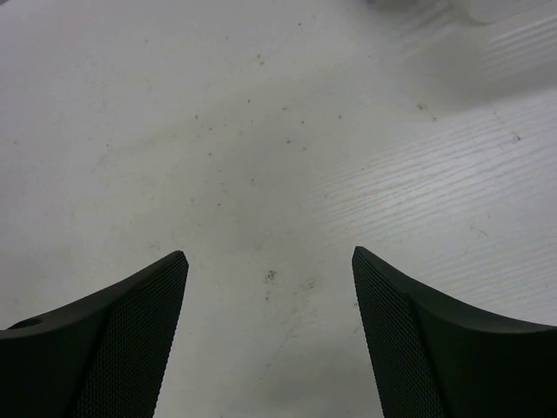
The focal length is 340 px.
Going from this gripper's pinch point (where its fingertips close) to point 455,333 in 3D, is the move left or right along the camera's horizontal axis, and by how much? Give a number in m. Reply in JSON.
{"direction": "right", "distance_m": 0.037}

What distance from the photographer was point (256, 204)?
0.922 feet

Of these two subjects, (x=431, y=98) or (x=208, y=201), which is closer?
(x=431, y=98)

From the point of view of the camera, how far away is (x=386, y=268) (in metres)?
0.117

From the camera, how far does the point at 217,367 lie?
0.887 feet

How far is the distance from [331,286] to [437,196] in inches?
3.90

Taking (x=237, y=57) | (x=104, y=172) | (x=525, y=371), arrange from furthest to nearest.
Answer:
(x=104, y=172)
(x=237, y=57)
(x=525, y=371)

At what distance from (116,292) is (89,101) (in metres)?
0.332

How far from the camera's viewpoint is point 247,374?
0.262m

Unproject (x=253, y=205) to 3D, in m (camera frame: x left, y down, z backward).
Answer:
(0.022, -0.006, -0.282)

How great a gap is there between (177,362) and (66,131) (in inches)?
10.46

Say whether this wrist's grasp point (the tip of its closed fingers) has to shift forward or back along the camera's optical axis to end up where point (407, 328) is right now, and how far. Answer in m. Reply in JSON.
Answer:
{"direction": "back", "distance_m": 0.063}

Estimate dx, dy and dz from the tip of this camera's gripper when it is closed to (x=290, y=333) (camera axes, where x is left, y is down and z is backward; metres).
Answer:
(-0.013, 0.072, -0.108)

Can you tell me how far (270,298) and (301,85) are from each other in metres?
0.175

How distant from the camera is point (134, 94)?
0.340 meters

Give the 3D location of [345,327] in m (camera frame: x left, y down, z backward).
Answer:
(-0.047, 0.083, -0.246)

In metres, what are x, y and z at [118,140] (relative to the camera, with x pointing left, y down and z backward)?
(0.159, -0.071, -0.336)

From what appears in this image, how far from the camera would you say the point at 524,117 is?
0.758 ft

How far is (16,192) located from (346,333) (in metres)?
0.376

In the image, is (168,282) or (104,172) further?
(104,172)

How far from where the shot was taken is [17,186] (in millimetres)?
370

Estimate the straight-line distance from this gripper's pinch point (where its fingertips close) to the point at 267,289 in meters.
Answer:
0.125

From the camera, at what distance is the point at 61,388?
0.066 m

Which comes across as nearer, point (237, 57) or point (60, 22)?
point (237, 57)

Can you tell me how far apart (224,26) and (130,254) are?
229 mm

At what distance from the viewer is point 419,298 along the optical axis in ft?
0.292

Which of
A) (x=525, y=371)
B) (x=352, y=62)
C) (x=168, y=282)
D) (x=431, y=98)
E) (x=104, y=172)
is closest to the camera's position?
(x=525, y=371)
